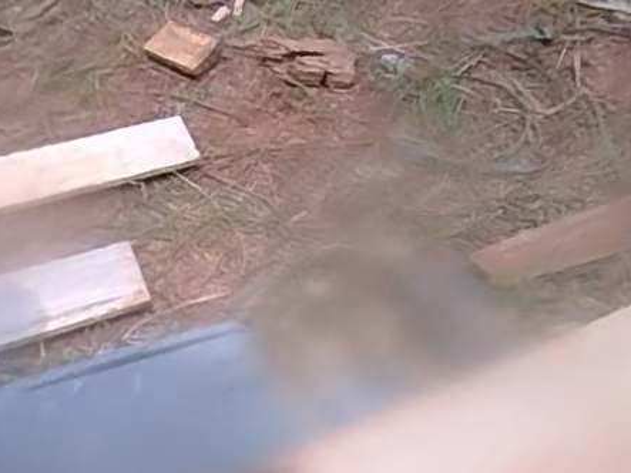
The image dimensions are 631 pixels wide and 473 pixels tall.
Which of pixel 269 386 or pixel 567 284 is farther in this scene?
pixel 567 284

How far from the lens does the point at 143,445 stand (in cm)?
43.1

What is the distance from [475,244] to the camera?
0.81 m

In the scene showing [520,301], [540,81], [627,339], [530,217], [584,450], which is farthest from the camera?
[540,81]

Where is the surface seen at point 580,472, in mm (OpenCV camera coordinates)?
(133, 119, 407)

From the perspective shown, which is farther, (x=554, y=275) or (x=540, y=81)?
(x=540, y=81)

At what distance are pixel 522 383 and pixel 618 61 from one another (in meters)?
0.76

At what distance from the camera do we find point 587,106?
100.1 centimetres

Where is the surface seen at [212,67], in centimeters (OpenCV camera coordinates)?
(-12.3, -20.3, 98.8)

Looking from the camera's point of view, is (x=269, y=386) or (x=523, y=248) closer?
(x=269, y=386)

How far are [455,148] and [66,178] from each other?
1.378 ft

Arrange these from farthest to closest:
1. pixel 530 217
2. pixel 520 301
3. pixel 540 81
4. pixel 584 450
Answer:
pixel 540 81, pixel 530 217, pixel 520 301, pixel 584 450

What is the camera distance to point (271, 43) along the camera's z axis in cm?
100.6

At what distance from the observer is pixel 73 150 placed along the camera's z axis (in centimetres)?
85.5

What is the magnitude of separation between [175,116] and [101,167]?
118 millimetres

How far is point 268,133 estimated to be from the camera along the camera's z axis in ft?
3.02

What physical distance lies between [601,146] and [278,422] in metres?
0.65

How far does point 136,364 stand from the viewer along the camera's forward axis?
448 mm

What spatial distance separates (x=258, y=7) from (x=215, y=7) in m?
0.07

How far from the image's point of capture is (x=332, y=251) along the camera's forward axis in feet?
2.59

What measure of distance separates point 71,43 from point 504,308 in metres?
0.64

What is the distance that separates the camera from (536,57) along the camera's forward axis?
1060 millimetres

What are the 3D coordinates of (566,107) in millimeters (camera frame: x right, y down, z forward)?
(309, -159, 998)
